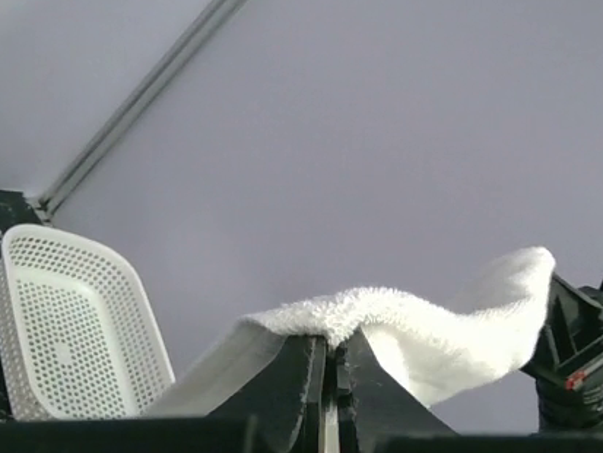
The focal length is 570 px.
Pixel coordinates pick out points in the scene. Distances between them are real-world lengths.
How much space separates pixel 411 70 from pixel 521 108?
17.7 cm

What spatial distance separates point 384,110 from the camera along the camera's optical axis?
889mm

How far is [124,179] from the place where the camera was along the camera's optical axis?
1086mm

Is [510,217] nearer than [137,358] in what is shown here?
Yes

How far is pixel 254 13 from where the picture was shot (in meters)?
0.978

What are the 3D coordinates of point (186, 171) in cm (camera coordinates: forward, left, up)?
(103.1, 20.2, 9.6)

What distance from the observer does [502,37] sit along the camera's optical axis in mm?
820

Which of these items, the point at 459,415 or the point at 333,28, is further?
the point at 333,28

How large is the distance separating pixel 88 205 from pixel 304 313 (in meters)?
1.067

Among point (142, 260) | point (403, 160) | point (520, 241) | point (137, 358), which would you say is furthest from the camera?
point (142, 260)

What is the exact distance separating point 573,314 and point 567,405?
7.8 cm

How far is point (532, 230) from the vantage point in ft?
2.626

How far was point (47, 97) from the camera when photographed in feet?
3.088

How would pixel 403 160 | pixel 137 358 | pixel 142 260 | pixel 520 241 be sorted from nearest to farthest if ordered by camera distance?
pixel 520 241 < pixel 403 160 < pixel 137 358 < pixel 142 260

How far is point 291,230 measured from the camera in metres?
0.951

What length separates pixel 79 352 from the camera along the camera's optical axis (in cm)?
89.8

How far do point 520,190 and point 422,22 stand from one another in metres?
0.294

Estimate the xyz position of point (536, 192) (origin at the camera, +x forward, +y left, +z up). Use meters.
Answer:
(0.800, -0.338, 0.050)

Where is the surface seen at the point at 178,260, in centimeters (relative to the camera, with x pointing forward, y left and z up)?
(103.8, 21.9, -6.3)

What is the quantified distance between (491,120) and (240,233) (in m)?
0.448

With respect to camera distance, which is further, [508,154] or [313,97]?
[313,97]

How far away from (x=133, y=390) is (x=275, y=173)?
0.420 m

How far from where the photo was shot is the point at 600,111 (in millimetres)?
768
